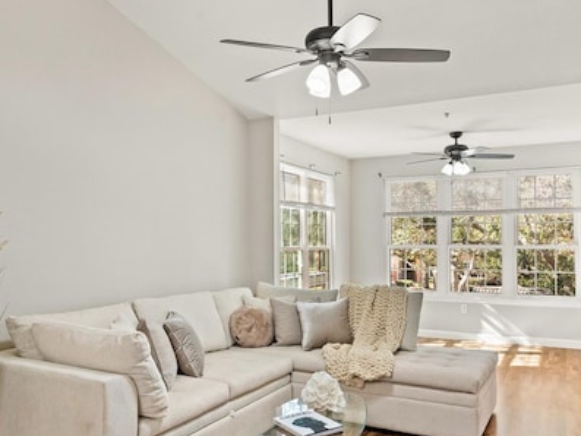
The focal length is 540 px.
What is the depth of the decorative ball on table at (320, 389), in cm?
286.9
